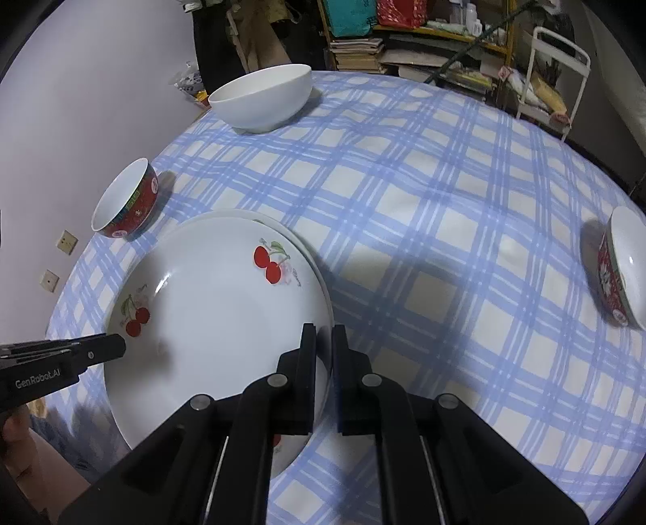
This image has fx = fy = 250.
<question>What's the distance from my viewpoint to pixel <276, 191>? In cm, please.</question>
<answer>It's roughly 21.9 centimeters from the lens.</answer>
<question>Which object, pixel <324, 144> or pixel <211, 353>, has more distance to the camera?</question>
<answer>I'd go with pixel <324, 144>.</answer>
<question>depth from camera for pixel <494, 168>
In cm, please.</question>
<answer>Roughly 19.0 centimeters.</answer>
